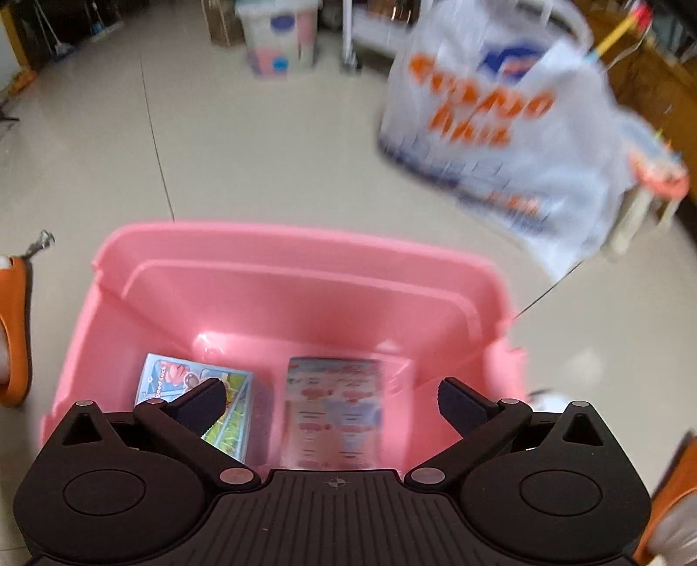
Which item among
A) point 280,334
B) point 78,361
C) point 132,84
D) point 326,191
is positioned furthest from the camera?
point 132,84

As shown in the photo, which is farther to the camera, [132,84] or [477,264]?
[132,84]

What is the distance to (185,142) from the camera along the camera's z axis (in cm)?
50.5

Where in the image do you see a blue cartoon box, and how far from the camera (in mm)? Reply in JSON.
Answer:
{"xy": [174, 383], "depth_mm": 223}

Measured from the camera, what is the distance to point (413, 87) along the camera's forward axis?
327 mm

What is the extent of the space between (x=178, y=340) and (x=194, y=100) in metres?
0.599

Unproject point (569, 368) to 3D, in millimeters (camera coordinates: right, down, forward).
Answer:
(295, 82, 330)

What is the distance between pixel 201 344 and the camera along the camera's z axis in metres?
0.313

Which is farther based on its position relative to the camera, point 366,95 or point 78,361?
point 366,95

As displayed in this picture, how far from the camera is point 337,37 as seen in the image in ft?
2.521

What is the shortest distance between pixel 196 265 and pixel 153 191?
320 mm

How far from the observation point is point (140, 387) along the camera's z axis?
8.71 inches

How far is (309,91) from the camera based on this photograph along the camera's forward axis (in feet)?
1.939

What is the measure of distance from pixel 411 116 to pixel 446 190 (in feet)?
0.361

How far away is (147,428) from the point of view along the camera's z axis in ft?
0.234

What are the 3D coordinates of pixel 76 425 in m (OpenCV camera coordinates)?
(-0.072, 0.034, 0.064)

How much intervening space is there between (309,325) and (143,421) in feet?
0.687

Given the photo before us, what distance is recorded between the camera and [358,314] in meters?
0.255
